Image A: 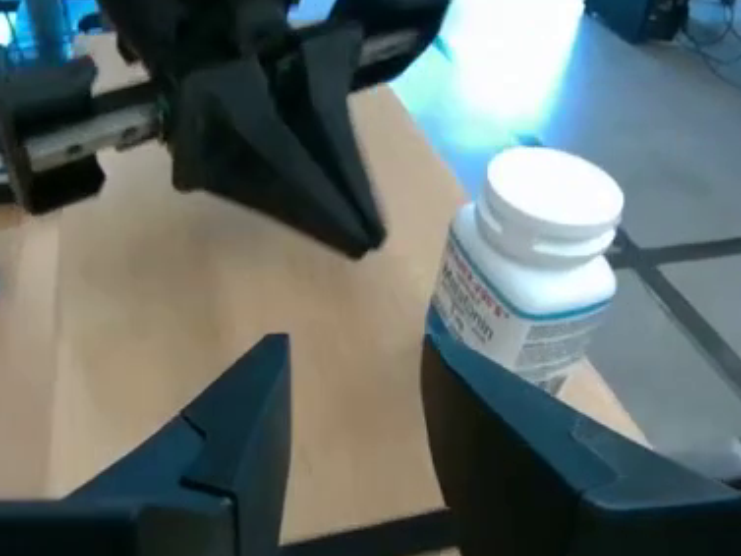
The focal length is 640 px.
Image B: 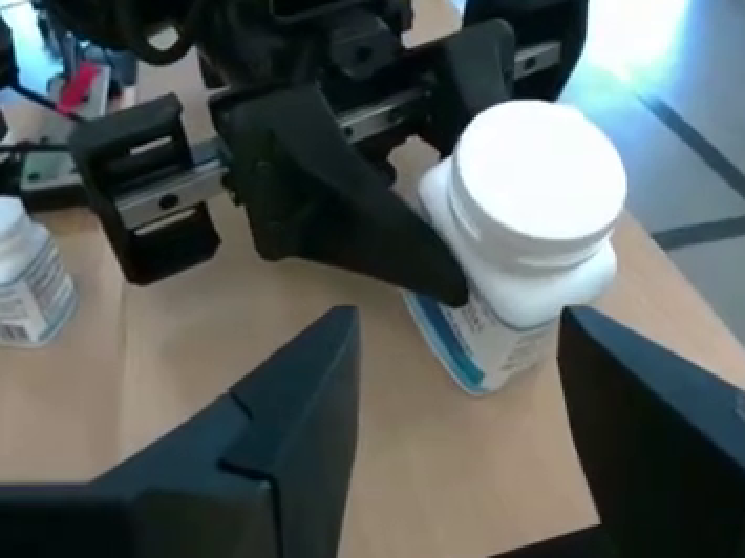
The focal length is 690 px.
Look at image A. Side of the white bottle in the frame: right.
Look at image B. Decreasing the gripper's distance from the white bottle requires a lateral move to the left.
